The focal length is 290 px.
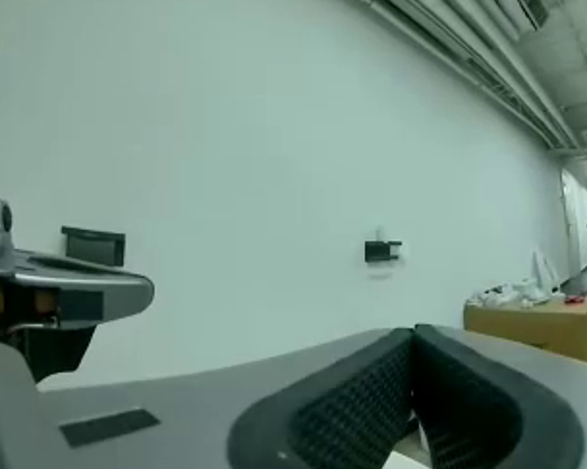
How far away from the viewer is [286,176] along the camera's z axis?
122.9 centimetres

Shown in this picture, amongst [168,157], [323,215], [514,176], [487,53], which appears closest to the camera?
[168,157]

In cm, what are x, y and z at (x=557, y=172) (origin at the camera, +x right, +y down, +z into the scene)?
(402.2, -86.5, 322.2)

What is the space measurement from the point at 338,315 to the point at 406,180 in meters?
0.83

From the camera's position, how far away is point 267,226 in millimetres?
1187

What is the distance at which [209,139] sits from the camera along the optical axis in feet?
3.57

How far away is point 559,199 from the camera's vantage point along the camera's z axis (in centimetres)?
317.7

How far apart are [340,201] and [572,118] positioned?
12.055ft

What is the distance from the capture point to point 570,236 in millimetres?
3250

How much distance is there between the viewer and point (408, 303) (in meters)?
1.51

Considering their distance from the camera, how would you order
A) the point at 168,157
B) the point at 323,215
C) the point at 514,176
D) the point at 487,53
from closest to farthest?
1. the point at 168,157
2. the point at 323,215
3. the point at 487,53
4. the point at 514,176

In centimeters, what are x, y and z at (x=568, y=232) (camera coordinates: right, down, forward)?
(420.5, 15.3, 324.4)

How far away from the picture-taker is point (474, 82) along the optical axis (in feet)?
6.26

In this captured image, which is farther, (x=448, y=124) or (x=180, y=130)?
(x=448, y=124)

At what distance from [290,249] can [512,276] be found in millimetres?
2182

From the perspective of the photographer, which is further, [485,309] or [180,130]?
[485,309]

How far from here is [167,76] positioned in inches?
39.66

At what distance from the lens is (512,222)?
2228 mm

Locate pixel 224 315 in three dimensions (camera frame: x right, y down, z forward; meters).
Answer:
(-0.246, 0.282, 1.098)

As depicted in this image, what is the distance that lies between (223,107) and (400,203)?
3.293 ft

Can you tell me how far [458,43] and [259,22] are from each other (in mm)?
1536

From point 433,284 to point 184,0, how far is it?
1.88 m

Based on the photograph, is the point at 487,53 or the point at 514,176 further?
the point at 514,176
